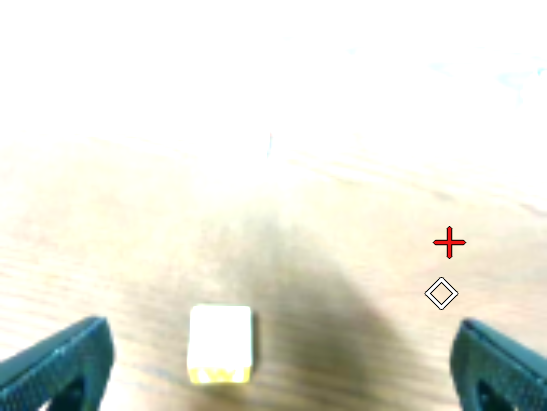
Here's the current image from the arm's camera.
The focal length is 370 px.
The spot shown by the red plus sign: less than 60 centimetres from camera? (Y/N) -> Y
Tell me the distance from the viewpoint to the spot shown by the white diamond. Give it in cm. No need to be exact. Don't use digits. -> twenty-five centimetres
